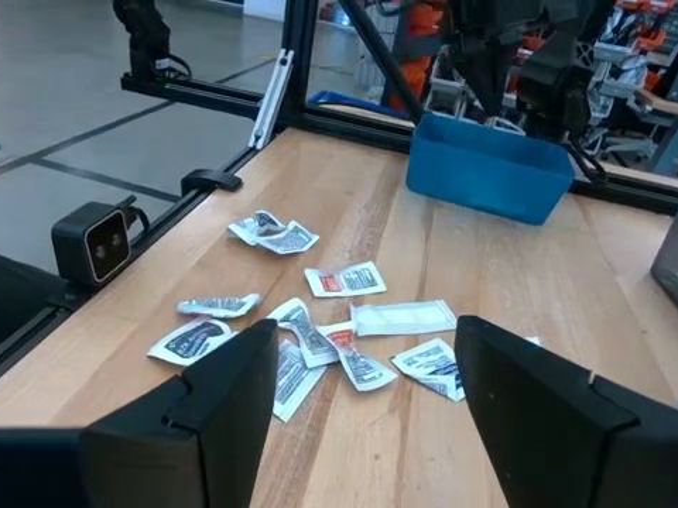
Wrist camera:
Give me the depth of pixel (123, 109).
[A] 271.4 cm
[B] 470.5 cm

[A]

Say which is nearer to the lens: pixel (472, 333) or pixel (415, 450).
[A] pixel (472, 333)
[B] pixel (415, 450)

[A]

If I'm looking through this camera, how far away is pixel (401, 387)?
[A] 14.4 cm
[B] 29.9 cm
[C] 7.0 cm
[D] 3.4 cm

[B]

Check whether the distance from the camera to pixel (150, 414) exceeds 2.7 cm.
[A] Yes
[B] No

[A]

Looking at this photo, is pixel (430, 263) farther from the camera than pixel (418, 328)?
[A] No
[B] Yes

[B]

